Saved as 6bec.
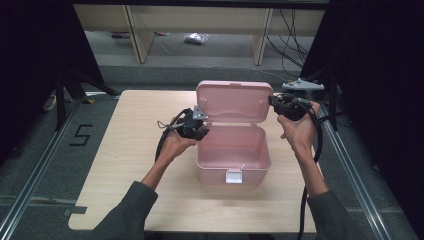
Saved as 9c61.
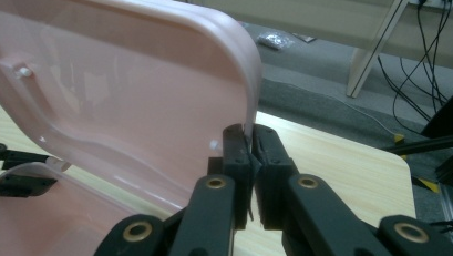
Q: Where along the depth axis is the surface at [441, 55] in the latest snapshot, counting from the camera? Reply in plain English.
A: Judging by eye, the surface at [441, 55] in the latest snapshot is 124 centimeters from the camera.
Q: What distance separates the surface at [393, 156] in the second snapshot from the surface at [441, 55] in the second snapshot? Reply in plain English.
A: distance from the surface at [393, 156] in the second snapshot to the surface at [441, 55] in the second snapshot is roughly 122 centimeters
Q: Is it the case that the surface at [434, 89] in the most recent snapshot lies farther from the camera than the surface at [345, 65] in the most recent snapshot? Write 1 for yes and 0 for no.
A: 0
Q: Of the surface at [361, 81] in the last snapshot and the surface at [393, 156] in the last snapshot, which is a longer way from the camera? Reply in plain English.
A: As for the surface at [361, 81] in the last snapshot and the surface at [393, 156] in the last snapshot, the farther away is the surface at [361, 81] in the last snapshot.
